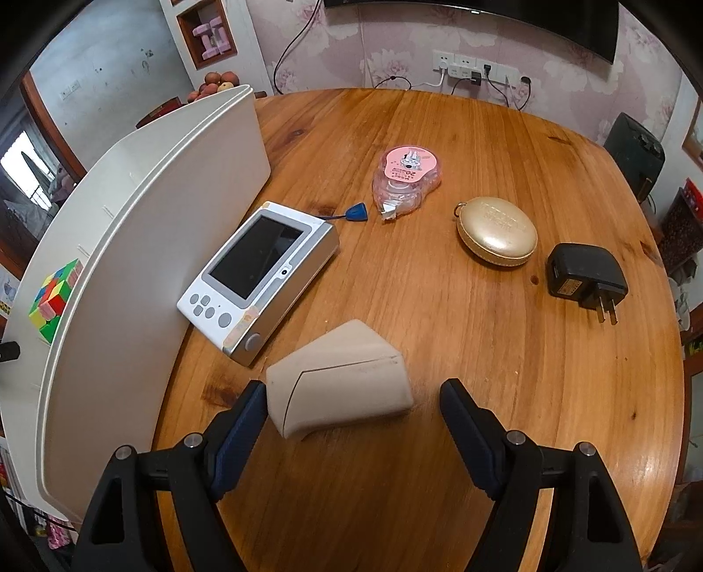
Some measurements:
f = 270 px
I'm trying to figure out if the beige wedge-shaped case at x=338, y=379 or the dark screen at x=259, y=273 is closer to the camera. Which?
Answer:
The beige wedge-shaped case is in front.
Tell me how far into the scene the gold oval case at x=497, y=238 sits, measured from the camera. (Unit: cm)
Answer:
Depth: 14.3 centimetres.
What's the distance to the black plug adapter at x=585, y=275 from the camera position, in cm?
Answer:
I'd say 11.6 centimetres.
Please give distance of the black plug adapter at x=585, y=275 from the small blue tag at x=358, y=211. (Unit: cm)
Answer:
I'd say 15.2 centimetres.
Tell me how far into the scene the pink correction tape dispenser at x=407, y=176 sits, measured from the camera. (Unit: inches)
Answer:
Roughly 6.8 inches.
